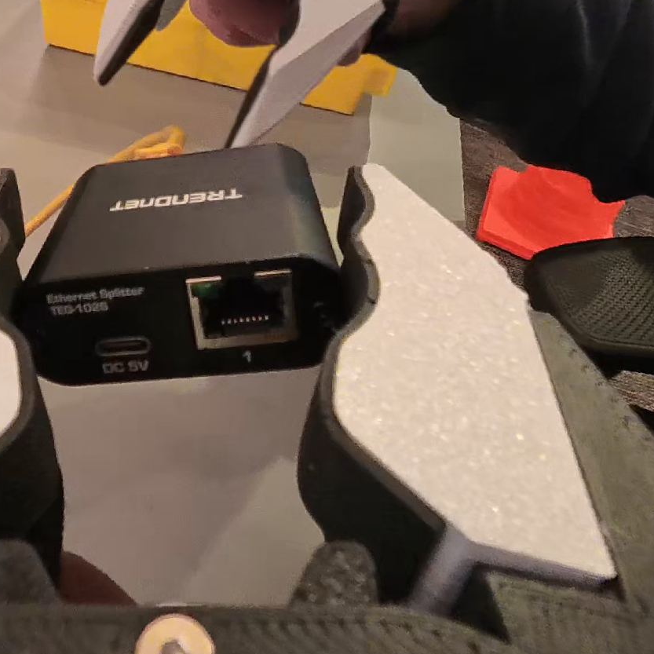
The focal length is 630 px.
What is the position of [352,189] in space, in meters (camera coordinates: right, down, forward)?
(0.004, -0.026, 0.117)

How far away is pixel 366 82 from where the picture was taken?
483mm

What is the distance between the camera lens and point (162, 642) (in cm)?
5.4

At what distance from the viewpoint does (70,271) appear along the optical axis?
3.68 inches

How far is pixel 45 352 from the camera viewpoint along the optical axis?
9.9 cm

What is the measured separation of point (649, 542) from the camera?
0.074m

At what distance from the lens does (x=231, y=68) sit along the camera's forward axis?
47.4 cm

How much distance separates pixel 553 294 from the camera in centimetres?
35.7

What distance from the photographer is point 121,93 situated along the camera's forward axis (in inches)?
17.89

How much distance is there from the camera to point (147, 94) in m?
0.461
